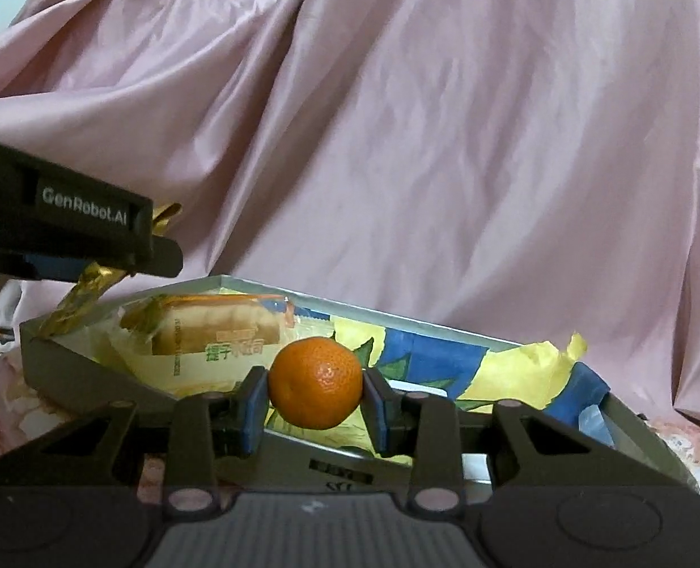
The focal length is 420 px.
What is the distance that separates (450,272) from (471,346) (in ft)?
0.270

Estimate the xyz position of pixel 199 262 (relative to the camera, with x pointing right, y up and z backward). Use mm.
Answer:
(-142, 20, -380)

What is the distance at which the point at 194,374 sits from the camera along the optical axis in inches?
7.93

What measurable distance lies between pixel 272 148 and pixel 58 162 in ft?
0.606

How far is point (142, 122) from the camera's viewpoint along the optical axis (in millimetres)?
262

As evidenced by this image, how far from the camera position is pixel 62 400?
0.170 meters

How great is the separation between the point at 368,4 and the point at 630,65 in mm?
289

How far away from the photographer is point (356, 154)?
0.428m

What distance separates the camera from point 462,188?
408mm

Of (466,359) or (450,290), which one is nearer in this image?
(466,359)

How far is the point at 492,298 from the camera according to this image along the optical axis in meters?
0.418

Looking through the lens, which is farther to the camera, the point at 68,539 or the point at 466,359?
the point at 466,359

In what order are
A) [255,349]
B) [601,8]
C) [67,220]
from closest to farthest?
[67,220], [255,349], [601,8]

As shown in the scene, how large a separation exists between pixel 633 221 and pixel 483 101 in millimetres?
222

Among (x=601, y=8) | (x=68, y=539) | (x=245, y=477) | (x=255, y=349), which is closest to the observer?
(x=68, y=539)

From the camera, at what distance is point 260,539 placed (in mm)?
47

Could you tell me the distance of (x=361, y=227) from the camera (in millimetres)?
431

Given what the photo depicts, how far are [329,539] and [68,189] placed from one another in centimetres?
11.0

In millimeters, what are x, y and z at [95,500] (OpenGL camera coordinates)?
(-37, -33, -48)

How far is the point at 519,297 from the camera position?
1.379ft

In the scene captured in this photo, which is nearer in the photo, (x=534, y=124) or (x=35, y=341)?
(x=35, y=341)

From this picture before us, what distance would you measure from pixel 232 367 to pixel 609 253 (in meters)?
0.417

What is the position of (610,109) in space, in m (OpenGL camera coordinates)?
(0.277, 0.179, -0.350)
